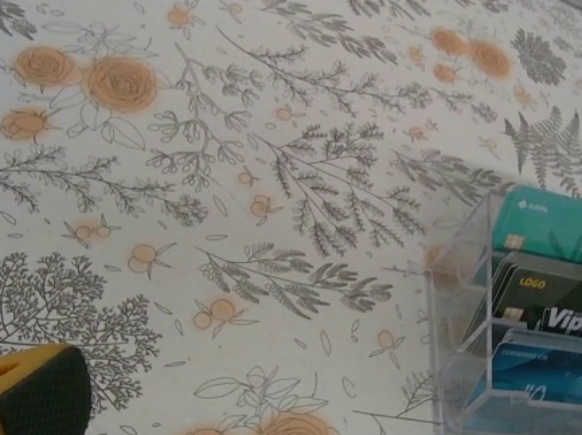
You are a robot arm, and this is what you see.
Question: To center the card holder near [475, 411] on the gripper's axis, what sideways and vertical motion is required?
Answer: Right: 6.9 cm and down: 14.8 cm

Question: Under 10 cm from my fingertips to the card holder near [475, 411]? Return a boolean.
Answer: False

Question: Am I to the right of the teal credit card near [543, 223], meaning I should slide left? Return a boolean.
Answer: False

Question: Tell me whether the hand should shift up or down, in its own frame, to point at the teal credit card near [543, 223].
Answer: Down

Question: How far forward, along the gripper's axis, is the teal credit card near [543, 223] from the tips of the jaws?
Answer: 17.8 cm

